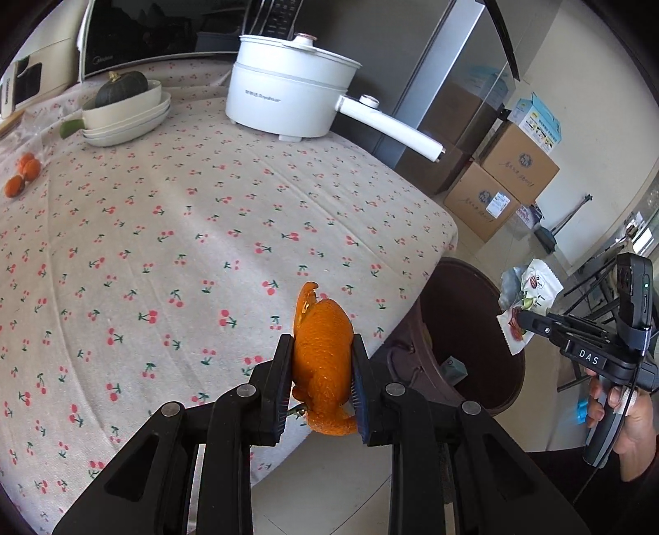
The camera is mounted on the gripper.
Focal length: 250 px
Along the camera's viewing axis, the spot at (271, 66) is 28.3 centimetres out.
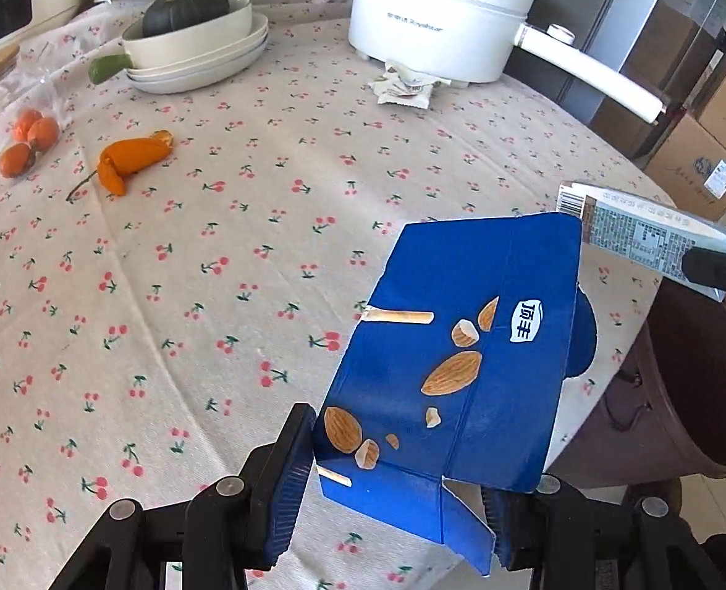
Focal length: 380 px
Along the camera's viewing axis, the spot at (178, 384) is 18.2 centimetres out.
